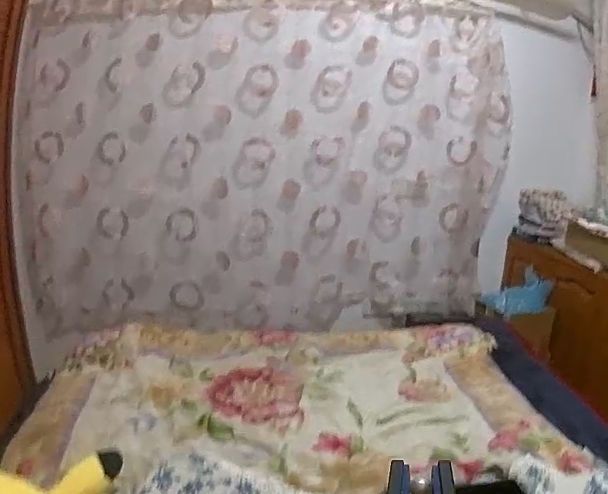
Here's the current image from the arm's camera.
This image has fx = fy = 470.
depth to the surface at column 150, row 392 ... 1.13 meters
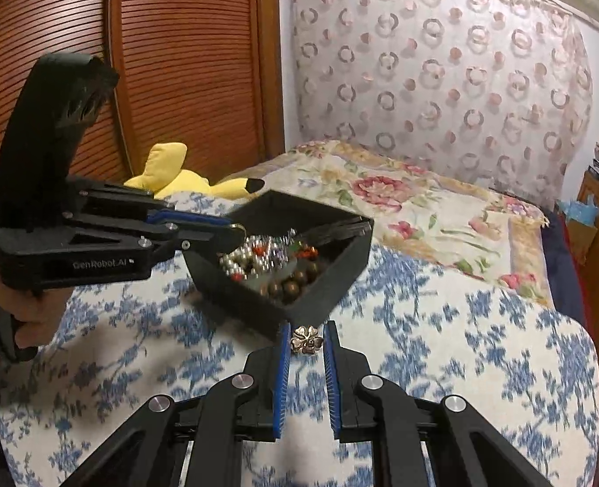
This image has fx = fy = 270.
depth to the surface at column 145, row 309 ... 0.24 meters
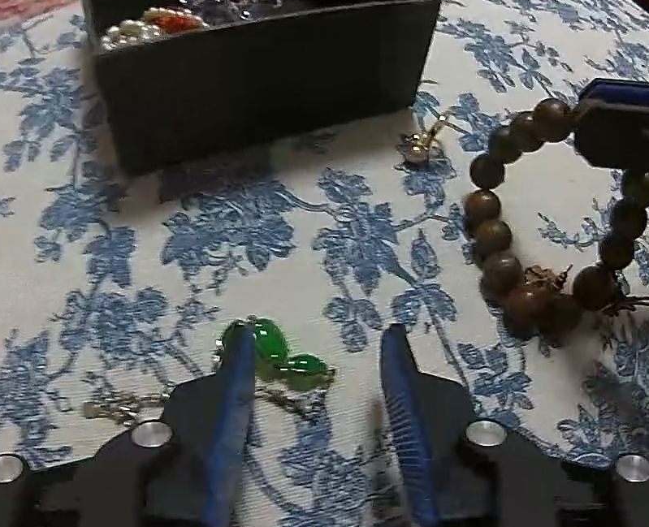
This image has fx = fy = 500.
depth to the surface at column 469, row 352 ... 0.15 meters
